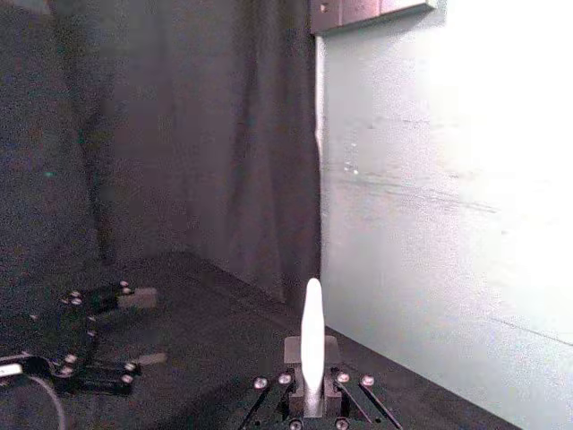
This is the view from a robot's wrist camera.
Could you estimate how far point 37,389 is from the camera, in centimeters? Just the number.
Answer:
37.9
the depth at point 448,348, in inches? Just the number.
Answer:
27.3
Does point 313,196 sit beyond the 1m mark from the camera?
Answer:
No.
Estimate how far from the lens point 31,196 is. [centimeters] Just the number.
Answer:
61.8
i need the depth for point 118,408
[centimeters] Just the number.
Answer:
36.1
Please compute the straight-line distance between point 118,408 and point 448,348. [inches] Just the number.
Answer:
23.6
